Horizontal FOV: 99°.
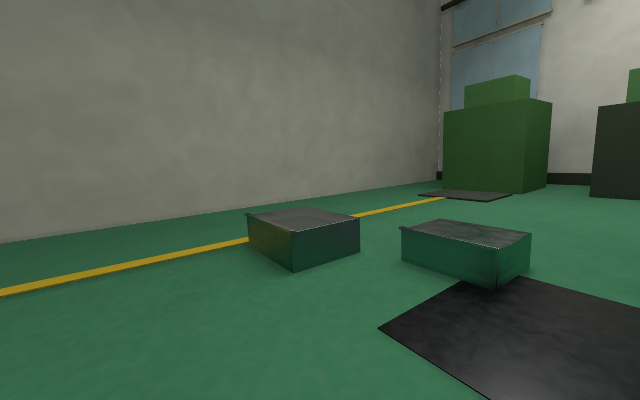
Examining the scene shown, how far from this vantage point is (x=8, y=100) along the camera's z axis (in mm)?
2265

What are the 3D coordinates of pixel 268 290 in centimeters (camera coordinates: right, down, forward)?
(-23.6, 41.5, 125.6)

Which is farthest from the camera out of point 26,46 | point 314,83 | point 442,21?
point 442,21

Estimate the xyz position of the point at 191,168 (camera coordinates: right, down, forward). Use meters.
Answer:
(-1.462, -0.358, 3.118)

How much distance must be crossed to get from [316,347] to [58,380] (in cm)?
73.8

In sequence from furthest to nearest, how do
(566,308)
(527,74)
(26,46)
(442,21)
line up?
(442,21), (527,74), (26,46), (566,308)

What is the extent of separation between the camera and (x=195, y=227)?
8.424 ft

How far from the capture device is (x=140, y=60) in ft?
9.02

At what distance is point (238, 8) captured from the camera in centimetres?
324.6

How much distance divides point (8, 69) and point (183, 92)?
4.279 ft

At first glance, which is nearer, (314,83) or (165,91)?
(165,91)

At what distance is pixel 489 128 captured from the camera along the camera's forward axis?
12.296ft

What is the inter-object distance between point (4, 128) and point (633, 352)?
3.93m

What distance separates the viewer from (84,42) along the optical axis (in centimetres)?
249.8

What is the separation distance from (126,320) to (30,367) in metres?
0.27

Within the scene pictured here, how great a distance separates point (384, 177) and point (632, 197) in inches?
118.70

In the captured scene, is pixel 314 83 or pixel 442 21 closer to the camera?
pixel 314 83

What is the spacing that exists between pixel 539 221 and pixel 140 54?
3.96 meters

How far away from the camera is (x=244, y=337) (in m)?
0.93

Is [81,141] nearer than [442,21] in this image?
Yes

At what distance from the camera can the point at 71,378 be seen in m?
0.78

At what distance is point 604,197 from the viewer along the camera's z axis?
3033 millimetres

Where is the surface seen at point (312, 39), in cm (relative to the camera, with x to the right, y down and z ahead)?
(-10.6, -226.2, 386.3)
